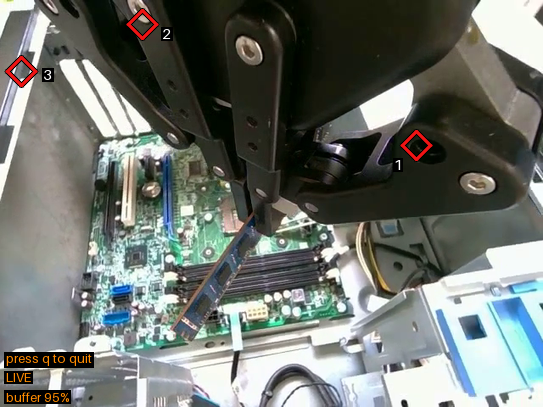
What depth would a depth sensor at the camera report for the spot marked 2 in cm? 6.7
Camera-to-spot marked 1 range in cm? 7.1
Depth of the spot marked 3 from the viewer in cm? 24.1
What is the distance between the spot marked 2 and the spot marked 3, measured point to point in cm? 24.1
